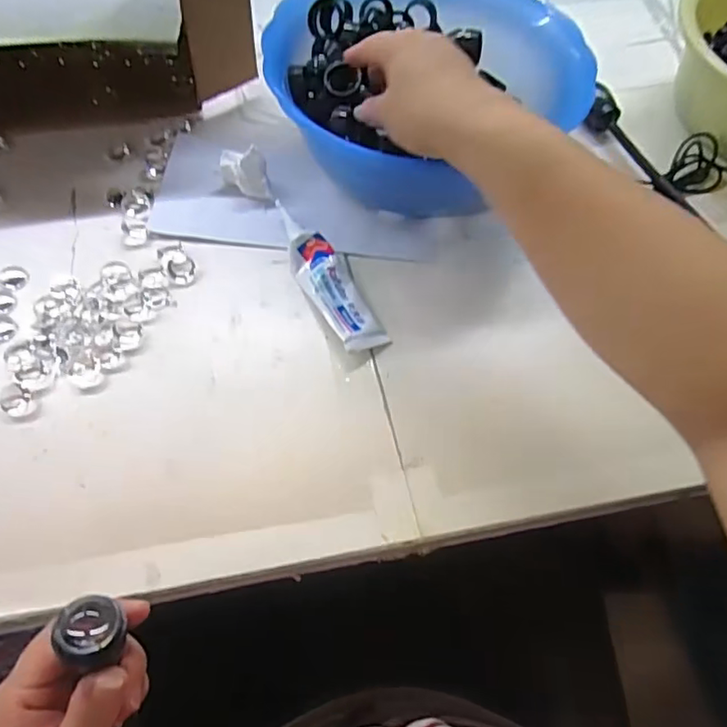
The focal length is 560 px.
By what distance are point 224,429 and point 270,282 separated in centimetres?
12.8

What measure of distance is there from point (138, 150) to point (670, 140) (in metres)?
0.47

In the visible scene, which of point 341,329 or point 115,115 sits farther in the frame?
point 115,115

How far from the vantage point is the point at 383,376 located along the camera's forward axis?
15.86 inches

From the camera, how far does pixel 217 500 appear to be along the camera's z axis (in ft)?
1.14

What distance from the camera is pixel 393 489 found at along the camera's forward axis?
1.178 feet

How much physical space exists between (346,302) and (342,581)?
488 mm

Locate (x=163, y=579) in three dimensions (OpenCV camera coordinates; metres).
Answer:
(-0.119, 0.128, 0.320)

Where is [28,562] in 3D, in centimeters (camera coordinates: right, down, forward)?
(-19.9, 11.8, 31.6)

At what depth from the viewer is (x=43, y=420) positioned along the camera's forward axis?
1.214 feet

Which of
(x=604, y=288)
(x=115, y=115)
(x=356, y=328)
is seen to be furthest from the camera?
(x=115, y=115)

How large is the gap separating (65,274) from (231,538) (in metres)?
0.25

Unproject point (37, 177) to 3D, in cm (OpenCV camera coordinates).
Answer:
(-28.5, -16.2, 48.6)

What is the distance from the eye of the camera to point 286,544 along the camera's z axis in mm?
335

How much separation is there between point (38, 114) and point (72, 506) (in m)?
0.39

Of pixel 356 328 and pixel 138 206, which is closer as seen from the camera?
pixel 356 328

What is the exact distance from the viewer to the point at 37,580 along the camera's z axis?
0.31 metres

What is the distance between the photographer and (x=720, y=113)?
1.665 feet

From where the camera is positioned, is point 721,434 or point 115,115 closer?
point 721,434

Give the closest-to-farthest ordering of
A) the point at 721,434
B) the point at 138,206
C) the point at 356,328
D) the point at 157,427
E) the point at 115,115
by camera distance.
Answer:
1. the point at 721,434
2. the point at 157,427
3. the point at 356,328
4. the point at 138,206
5. the point at 115,115

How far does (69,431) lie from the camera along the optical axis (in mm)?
365

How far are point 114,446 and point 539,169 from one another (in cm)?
30.7

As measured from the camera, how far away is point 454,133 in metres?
0.34
